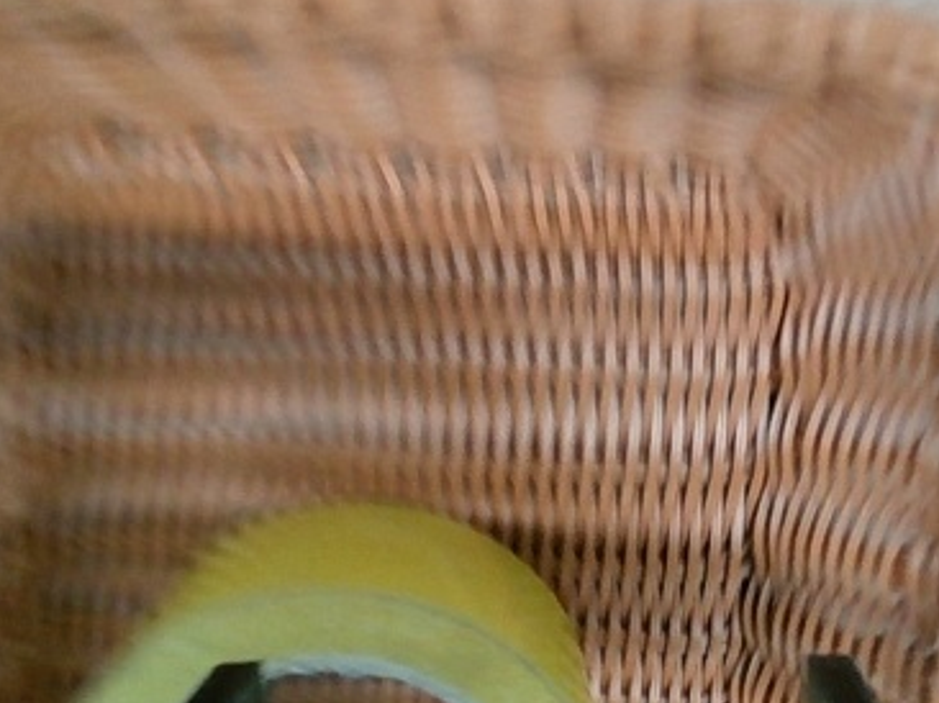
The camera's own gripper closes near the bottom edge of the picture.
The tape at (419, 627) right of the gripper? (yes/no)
no
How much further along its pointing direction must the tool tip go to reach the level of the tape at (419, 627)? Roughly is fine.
2 cm along the approach axis.
